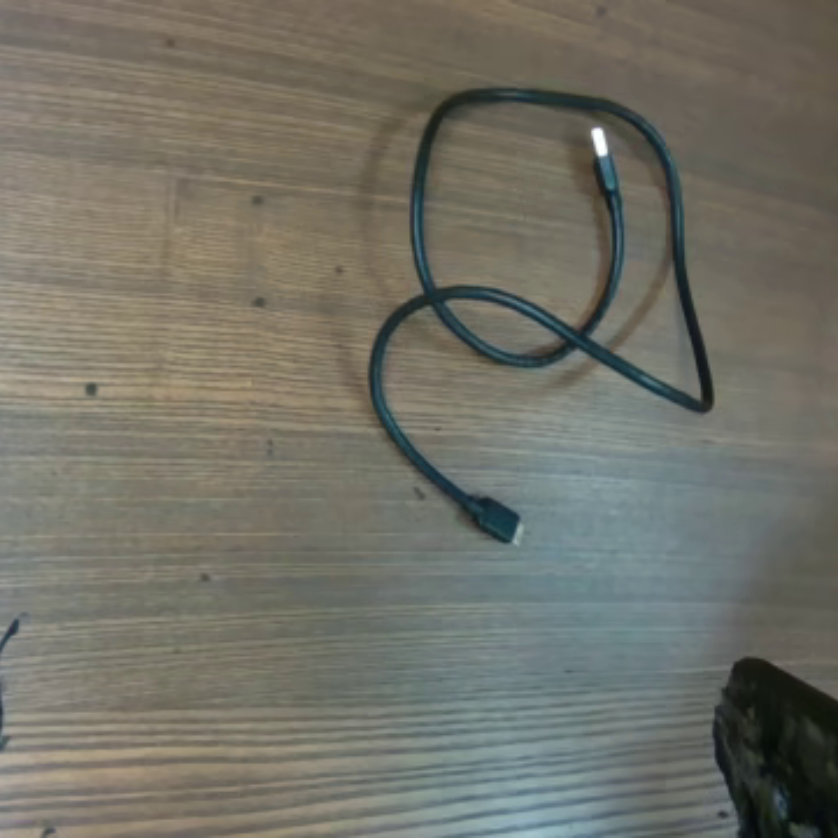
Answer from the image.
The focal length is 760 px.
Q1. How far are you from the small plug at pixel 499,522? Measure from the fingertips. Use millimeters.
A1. 274 millimeters

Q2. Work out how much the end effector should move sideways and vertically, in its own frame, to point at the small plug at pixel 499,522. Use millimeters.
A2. right by 62 millimeters and down by 131 millimeters

